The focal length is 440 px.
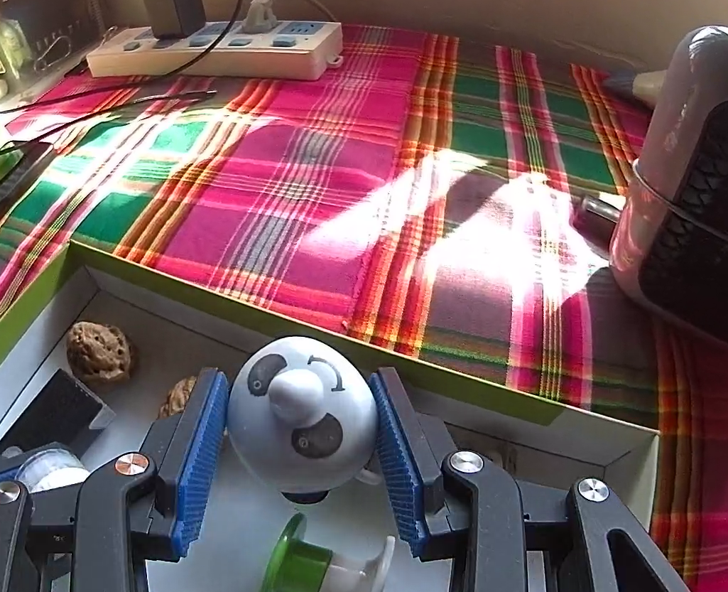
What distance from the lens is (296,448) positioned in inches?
4.05

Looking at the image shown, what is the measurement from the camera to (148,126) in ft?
0.890

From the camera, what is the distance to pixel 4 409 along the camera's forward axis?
0.138 m

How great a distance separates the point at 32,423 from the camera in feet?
0.398

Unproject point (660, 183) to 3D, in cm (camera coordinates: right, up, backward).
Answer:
(11.8, 4.0, -13.7)

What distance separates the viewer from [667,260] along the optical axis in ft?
0.492

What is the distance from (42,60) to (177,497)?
1.819ft

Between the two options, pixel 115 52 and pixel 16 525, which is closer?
pixel 16 525

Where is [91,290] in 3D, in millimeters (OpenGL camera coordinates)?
(-128, 1, -178)

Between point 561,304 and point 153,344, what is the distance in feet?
0.588

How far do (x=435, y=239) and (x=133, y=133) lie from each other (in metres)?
0.227

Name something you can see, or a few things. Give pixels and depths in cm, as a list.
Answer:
- round grey panda-faced ball (302,421): 10.4 cm
- plaid cloth (332,190): 22.7 cm
- tray (538,404): 12.3 cm

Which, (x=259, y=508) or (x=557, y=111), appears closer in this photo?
(x=259, y=508)

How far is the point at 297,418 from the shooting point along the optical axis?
104 mm

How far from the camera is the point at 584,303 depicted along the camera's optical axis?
18.6 cm

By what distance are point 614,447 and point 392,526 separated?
0.080m

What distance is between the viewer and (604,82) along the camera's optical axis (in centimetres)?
32.2

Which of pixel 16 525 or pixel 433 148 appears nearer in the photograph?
pixel 16 525
